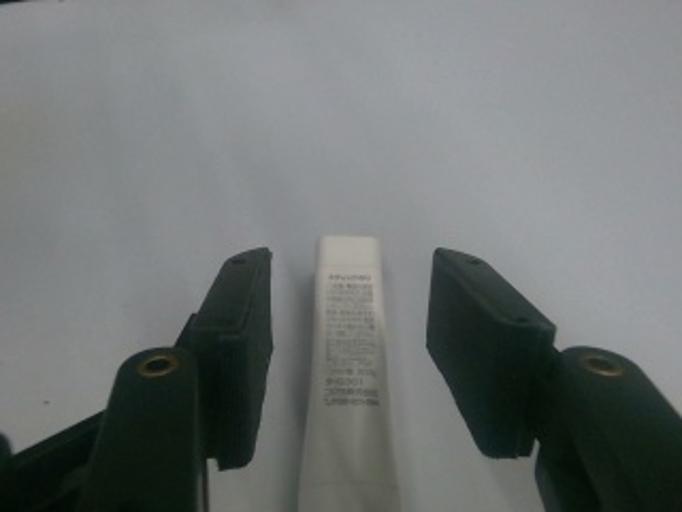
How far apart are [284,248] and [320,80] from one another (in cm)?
9.7

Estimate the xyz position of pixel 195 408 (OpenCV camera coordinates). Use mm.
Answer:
(-19, 20, 59)

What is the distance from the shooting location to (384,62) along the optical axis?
0.227m

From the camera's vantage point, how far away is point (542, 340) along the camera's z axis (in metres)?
0.070

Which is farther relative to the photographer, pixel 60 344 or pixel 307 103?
pixel 307 103

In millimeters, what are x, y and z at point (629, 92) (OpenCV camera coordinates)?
(135, -77, 228)

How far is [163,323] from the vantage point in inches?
5.56

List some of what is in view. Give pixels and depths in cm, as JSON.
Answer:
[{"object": "white tube", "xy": [348, 361], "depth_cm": 11.7}]

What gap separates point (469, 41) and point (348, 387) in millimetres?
202

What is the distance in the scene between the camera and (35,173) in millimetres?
170

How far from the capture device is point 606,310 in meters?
0.159

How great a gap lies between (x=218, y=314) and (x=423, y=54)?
0.201 metres

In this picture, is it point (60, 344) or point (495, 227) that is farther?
point (495, 227)

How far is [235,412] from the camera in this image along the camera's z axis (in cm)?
7.1

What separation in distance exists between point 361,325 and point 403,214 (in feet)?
0.208

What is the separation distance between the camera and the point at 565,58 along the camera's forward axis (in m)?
0.240

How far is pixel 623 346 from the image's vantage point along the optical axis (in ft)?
0.498

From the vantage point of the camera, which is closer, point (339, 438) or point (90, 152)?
point (339, 438)
